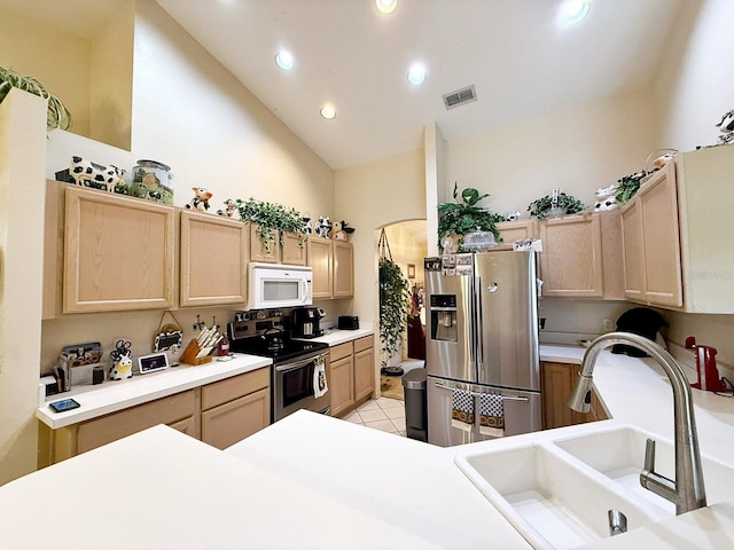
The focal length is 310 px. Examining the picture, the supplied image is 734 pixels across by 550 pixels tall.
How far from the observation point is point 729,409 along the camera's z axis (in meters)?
1.40

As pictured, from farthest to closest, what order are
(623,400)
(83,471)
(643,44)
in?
(643,44)
(623,400)
(83,471)

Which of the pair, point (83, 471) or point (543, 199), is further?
point (543, 199)

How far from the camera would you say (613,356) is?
240 centimetres

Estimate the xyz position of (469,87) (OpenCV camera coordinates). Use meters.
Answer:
(0.98, -1.79, 2.91)

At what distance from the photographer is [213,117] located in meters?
2.90

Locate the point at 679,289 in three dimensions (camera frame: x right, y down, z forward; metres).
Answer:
(1.47, 0.07, 1.43)

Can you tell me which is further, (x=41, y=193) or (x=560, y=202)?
(x=560, y=202)

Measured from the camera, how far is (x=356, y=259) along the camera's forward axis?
422 cm

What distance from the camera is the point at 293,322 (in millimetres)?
3514

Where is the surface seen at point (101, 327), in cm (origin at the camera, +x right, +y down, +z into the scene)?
(-184, 36, 211)

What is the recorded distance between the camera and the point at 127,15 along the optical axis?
2350 mm

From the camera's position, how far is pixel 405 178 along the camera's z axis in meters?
3.88

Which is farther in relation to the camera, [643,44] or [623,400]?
[643,44]

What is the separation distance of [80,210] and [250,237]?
1.19 metres

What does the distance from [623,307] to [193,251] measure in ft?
12.5

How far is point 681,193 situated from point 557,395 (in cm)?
169

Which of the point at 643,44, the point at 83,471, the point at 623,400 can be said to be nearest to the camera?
the point at 83,471

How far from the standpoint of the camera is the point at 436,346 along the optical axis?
2721 millimetres

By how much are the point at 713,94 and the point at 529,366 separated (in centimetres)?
200

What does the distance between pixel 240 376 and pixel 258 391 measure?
0.23m

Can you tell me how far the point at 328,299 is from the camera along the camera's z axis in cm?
407

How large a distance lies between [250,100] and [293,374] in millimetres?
2870
